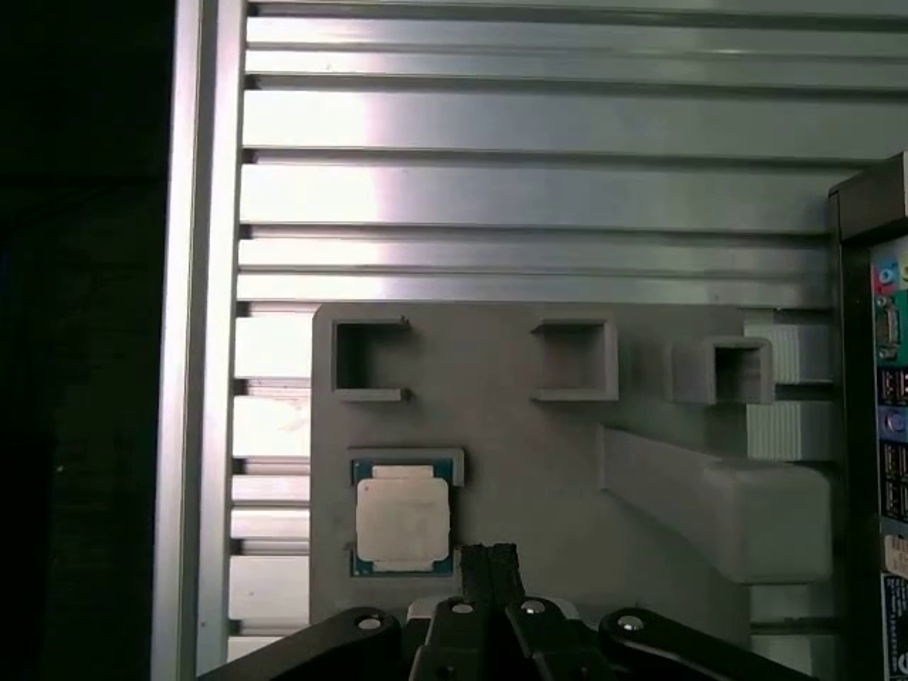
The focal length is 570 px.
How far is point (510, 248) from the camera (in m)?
0.287
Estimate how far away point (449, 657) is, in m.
0.095
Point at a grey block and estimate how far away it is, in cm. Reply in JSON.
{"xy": [742, 362], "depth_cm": 25.4}
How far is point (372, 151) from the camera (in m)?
0.288
